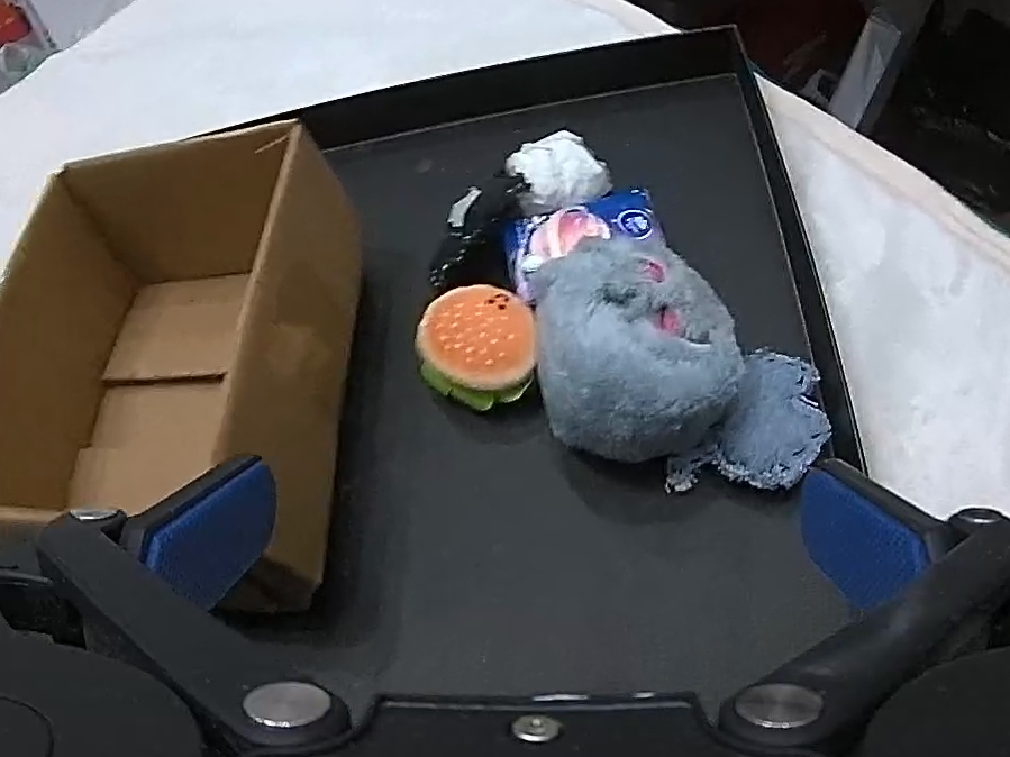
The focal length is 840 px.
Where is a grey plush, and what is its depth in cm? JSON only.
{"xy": [631, 365], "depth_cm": 28.1}
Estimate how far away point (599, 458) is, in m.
0.326
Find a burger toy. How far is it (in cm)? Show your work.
Position in the image: (476, 345)
Edge pixels: (474, 284), (474, 410)
Size in pixels = 410 - 284 = 126 px
Real size ≈ 5.3 cm
Depth = focal length * real size / size in pixels = 840 * 5.3 / 126 = 35.3 cm
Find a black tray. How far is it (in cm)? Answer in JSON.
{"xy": [701, 167], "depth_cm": 40.8}
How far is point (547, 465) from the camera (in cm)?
32.9
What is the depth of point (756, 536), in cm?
29.2
